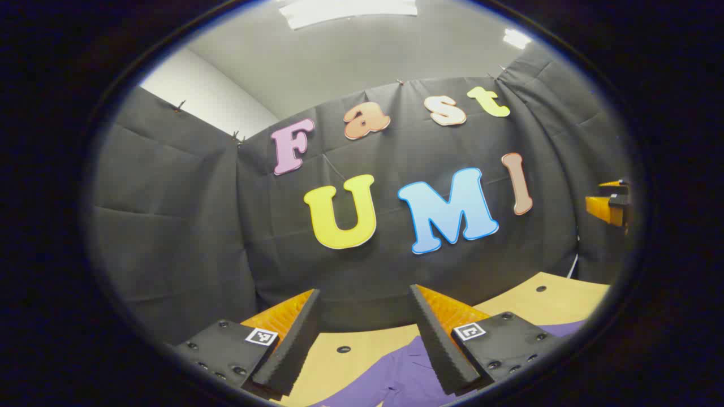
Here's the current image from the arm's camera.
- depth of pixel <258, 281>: 0.858 metres
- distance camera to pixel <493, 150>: 0.672 metres
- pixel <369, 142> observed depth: 0.861 metres
